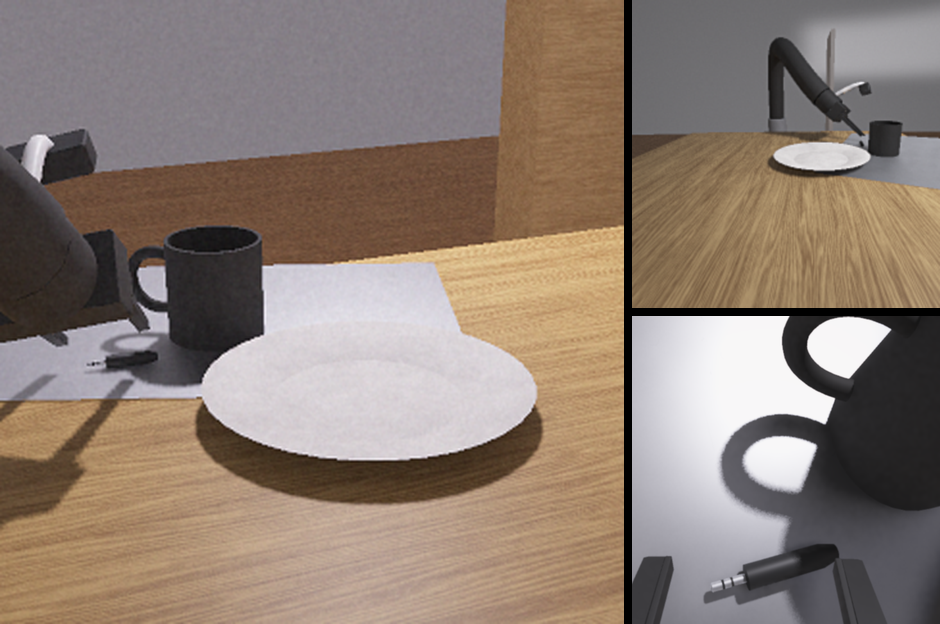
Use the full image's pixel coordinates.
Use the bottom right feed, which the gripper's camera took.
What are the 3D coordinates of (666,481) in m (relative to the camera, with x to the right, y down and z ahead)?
(-0.049, 0.005, 0.142)

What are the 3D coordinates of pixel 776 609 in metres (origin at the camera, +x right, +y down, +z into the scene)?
(-0.004, 0.056, 0.141)

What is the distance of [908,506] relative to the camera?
0.161 m

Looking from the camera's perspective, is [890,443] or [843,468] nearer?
[890,443]

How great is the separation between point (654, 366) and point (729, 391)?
0.035 meters

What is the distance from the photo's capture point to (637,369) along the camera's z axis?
0.152 m

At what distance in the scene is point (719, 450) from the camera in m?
0.152

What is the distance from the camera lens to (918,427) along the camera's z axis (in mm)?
116

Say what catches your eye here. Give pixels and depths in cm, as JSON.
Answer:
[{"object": "plug", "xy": [781, 567], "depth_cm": 13.6}, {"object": "mug", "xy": [900, 407], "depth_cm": 11.9}]

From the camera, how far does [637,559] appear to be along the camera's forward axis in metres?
0.132

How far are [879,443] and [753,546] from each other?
0.065 metres

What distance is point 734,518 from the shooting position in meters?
0.146

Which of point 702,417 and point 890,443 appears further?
point 702,417

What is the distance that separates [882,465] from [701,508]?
0.075 m

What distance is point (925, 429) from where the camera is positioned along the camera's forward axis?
0.114 metres

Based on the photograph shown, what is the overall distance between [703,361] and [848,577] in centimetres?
11.3

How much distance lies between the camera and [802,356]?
13.5cm

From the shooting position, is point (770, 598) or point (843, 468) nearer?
point (770, 598)
